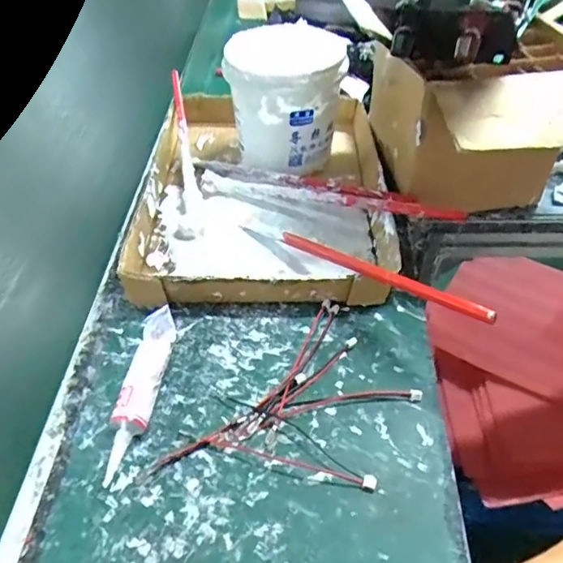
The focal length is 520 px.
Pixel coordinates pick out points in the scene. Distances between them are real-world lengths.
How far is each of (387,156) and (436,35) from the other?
0.498ft

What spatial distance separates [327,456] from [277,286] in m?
0.14

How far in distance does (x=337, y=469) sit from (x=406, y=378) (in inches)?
3.61

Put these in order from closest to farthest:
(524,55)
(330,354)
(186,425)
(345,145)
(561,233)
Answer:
(186,425) → (330,354) → (524,55) → (561,233) → (345,145)

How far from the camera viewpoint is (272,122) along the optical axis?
528 millimetres

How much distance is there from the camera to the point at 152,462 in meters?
0.35

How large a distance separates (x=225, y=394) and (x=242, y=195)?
238mm

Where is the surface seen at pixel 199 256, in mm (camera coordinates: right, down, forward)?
(-78, -23, 489)

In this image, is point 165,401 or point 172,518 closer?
point 172,518

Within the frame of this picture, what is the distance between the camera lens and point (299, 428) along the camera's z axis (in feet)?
1.19

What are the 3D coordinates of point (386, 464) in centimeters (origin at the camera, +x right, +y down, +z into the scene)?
(7.0, 12.3, 34.6)

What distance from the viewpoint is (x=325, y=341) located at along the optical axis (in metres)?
0.42

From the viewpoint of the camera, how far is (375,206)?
0.48m

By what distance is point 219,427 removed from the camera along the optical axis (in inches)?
14.51

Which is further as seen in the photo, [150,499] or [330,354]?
[330,354]

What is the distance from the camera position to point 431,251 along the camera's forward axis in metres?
0.57

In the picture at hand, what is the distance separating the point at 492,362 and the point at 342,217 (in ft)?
1.71

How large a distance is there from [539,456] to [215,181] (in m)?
0.64

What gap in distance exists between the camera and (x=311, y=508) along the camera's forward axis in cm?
32.8

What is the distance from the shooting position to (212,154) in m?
0.62

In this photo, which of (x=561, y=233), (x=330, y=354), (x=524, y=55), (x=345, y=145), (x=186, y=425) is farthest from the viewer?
(x=345, y=145)

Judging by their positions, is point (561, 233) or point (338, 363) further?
point (561, 233)

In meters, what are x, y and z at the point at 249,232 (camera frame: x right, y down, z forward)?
(-0.031, -0.048, 0.507)
